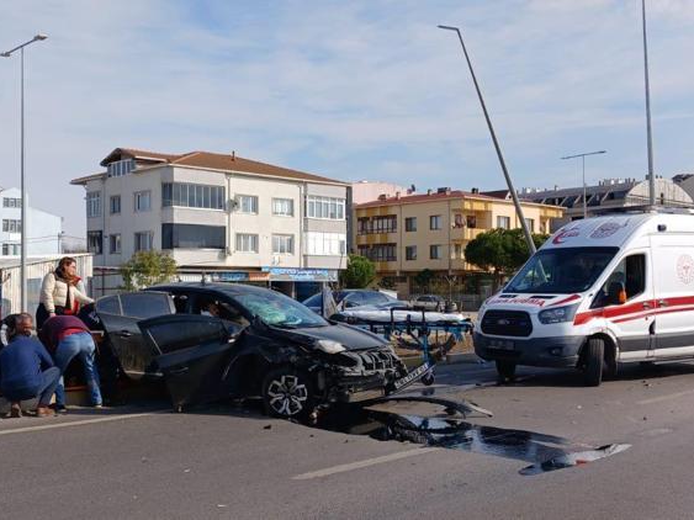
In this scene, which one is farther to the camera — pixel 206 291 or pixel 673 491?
pixel 206 291

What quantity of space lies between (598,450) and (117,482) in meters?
4.38

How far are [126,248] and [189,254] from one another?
5494mm

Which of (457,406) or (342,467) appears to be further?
(457,406)

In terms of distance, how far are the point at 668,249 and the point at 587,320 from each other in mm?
2371

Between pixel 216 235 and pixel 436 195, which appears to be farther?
pixel 436 195

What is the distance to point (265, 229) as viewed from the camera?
206 feet

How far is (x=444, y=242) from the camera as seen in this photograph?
7875 cm

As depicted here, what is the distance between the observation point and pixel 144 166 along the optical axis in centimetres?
5942

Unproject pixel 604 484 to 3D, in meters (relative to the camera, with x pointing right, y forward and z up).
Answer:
(2.03, 6.60, -1.77)

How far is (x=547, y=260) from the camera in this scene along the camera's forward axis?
13746 mm

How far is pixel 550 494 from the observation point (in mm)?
6309

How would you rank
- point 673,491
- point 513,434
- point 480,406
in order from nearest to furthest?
1. point 673,491
2. point 513,434
3. point 480,406

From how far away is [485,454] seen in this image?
25.2 feet

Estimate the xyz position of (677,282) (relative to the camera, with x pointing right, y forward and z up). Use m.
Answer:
(5.36, 13.62, -0.37)

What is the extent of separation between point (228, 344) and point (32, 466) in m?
2.98

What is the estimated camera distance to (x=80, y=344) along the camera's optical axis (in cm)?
992

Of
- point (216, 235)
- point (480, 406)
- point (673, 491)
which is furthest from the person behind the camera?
point (216, 235)

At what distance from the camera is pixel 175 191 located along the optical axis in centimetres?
5748

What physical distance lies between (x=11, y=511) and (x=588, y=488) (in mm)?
4261

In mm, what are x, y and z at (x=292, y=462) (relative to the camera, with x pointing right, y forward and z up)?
(-474, 7288, -1770)

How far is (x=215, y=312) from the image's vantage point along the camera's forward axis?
34.2ft

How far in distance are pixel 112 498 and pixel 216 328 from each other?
379 cm
